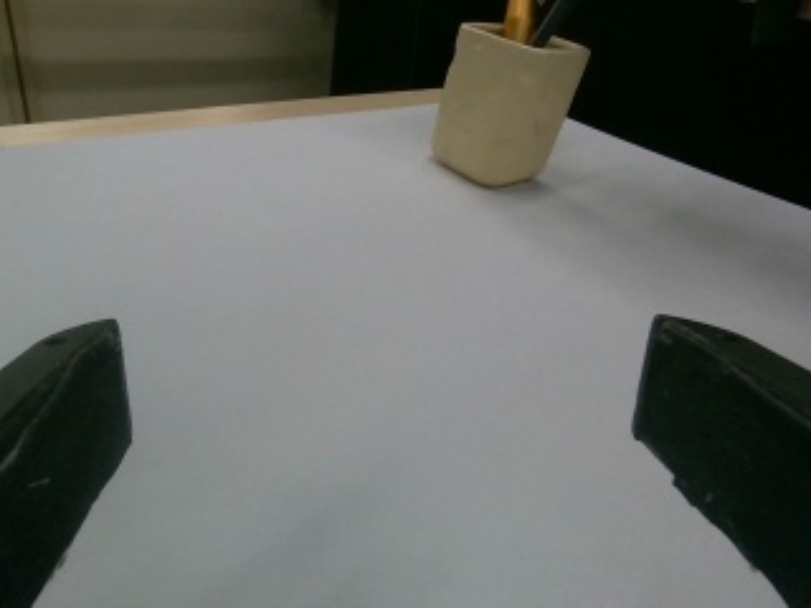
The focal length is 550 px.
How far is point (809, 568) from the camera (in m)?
0.063
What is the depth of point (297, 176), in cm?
41.4
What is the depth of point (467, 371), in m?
0.265
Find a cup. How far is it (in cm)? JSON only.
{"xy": [510, 102], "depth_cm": 40.5}
